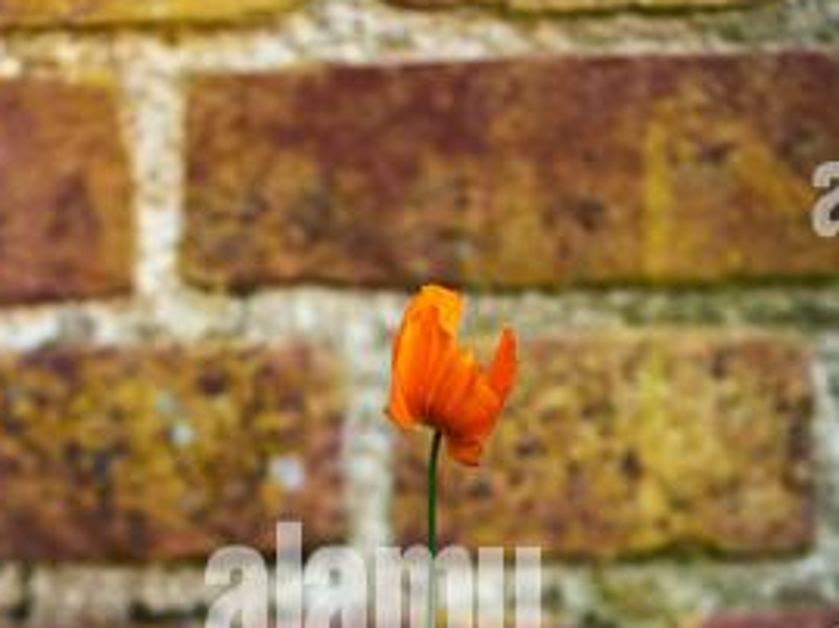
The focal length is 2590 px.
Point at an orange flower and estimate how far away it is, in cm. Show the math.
Position in the image: (449, 374)
Edge pixels: (421, 293), (476, 464)
Span in the image = √((476 - 421)² + (464 - 293)²) = 180 px
Actual span ≈ 4.1 cm
Distance = focal length · actual span / span in the image = 2590 · 4.1 / 180 = 59.0 cm
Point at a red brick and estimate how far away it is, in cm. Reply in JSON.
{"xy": [128, 452], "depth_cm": 71.7}
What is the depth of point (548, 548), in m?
0.721
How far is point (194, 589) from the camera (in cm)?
72.1
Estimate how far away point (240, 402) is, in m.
0.714
